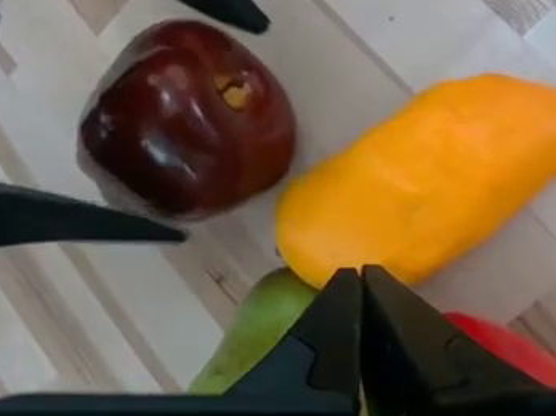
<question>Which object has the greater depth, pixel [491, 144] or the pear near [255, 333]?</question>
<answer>The pear near [255, 333]</answer>
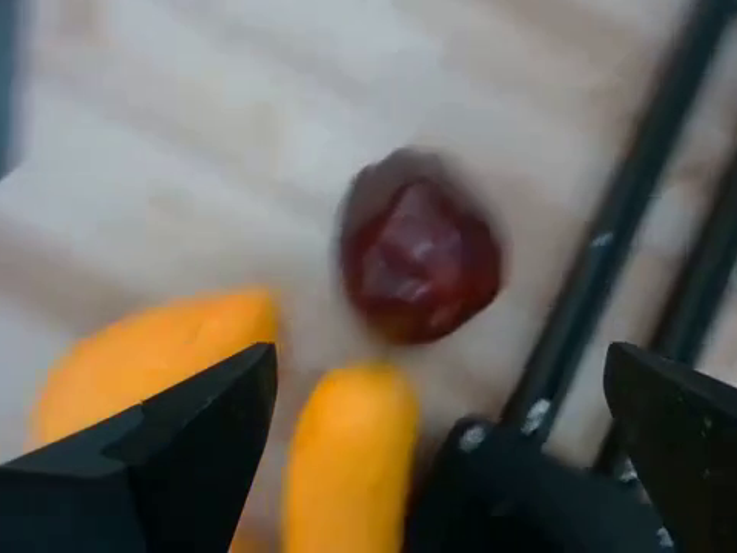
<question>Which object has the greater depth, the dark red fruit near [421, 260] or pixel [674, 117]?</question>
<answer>Pixel [674, 117]</answer>
